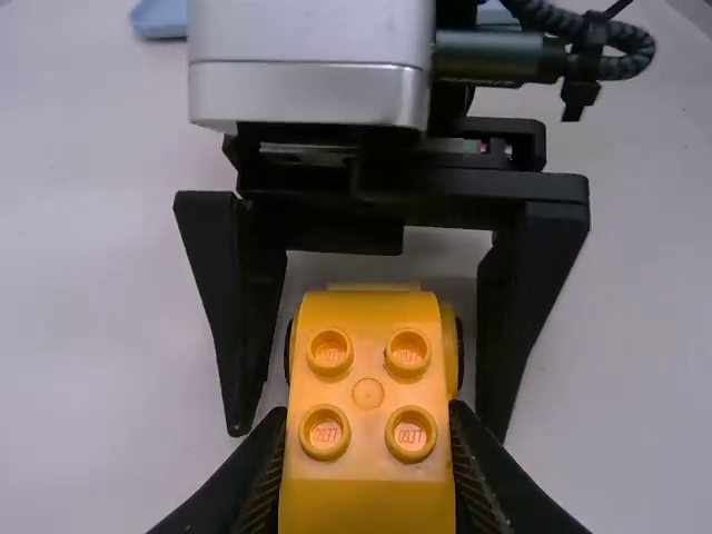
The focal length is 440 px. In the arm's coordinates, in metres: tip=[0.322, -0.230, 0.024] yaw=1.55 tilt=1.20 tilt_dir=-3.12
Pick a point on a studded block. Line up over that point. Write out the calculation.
Studded block: at (368, 389)
Where the gripper would land: (367, 428)
Error right in the picture ≈ 0.002 m
Error up in the picture ≈ 0.003 m
Picture right, in the arm's axes = (cos(yaw), sin(yaw)) = (cos(1.55), sin(1.55)) = (0.021, 1.000)
Picture up, in the arm's axes = (-sin(yaw), cos(yaw)) = (-1.000, 0.021)
Move = error right × picture right + error up × picture up = 0.002 × (0.021, 1.000) + 0.003 × (-1.000, 0.021) = (-0.003, 0.002) m
Goal = tip + move = (0.322, -0.230) + (-0.003, 0.002) = (0.319, -0.228) m
Length of the move = √((-0.003)² + 0.002²) = 0.004 m
Lined up to begin with (within 0.02 m)? 0.004 < 0.02, so yes
